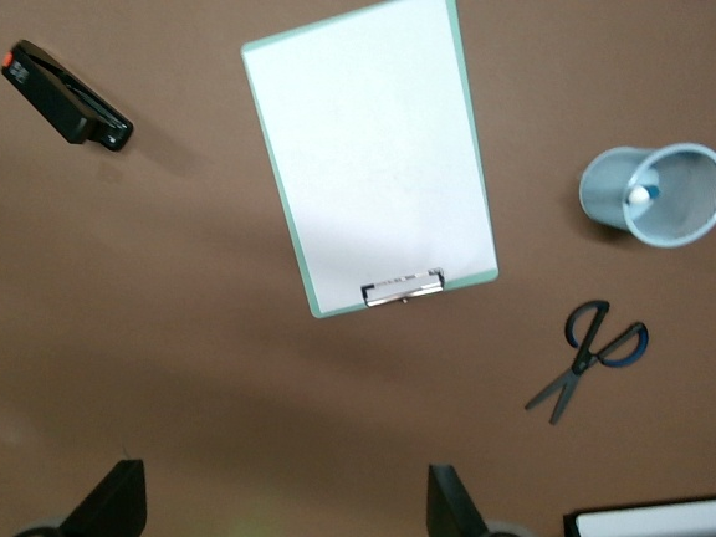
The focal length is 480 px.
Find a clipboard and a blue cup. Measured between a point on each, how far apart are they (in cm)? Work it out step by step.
Clipboard: pixel (362, 96), depth ≈ 50.7 cm
Blue cup: pixel (669, 216), depth ≈ 47.5 cm
Gap across the image ≈ 33.2 cm
Depth gap = 50.7 - 47.5 = 3.2 cm
Distance = √(gap across the image² + depth gap²) = √(33.2² + 3.2²) = 33.4 cm
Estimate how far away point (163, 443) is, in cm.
64.6
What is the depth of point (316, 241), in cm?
55.4
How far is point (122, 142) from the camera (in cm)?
53.1
